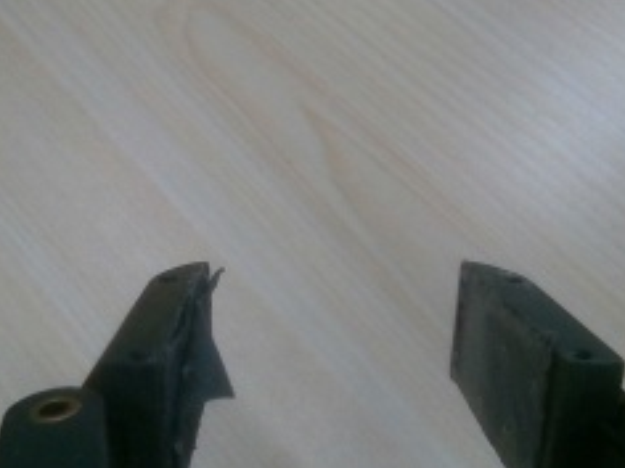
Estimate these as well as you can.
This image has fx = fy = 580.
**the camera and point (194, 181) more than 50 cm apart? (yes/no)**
no

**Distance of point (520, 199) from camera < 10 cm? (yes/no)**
no

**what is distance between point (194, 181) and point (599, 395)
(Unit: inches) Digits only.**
6.4

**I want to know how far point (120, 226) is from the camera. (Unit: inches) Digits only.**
7.6

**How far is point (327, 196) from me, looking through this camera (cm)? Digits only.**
21.8

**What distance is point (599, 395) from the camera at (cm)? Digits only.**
7.2

